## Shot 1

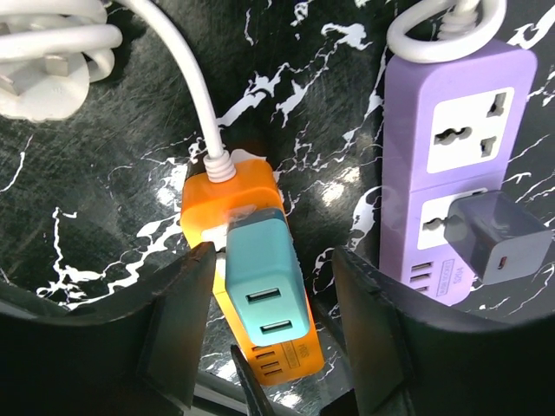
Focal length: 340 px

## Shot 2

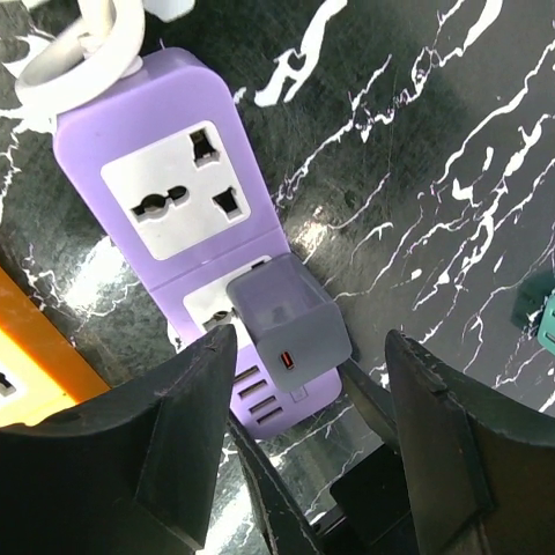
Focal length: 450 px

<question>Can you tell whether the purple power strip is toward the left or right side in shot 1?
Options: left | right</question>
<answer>right</answer>
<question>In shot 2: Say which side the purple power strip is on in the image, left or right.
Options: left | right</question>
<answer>left</answer>
